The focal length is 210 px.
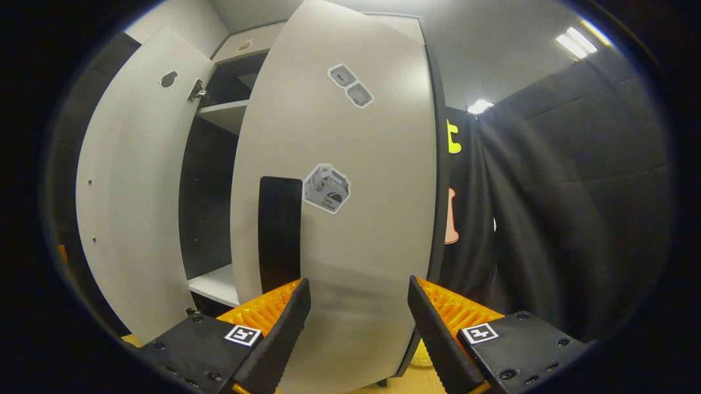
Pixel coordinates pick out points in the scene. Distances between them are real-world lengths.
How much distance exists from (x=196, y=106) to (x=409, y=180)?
486 millimetres

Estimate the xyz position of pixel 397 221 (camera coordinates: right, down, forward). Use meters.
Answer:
(0.060, 0.036, 0.256)

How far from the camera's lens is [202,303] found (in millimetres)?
354

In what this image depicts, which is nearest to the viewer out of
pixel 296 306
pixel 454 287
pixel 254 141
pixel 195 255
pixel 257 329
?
pixel 257 329

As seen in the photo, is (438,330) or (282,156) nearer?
(438,330)

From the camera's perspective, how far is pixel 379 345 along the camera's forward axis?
0.828 ft

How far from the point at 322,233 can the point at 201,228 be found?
14.87 inches

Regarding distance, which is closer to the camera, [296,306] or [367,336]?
[296,306]

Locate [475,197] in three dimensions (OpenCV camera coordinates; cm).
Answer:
(67.3, 0.6, 97.2)

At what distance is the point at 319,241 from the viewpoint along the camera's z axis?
248mm

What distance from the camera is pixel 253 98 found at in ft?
0.79

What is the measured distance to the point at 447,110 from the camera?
1.18 m

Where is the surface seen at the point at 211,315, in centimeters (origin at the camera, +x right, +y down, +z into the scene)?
(-37.6, 36.0, 37.4)

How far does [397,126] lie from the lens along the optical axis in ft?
0.85

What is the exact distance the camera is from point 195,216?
0.39 metres

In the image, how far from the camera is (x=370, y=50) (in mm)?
259

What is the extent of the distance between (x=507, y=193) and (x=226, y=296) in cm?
118.8

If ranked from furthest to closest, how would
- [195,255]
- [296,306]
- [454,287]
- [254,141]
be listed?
1. [454,287]
2. [195,255]
3. [254,141]
4. [296,306]

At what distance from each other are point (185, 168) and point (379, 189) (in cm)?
41.7

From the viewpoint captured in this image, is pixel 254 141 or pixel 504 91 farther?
pixel 504 91

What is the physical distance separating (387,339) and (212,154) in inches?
23.39

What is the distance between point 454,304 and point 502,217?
1.01m

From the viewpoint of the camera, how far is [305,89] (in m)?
0.25
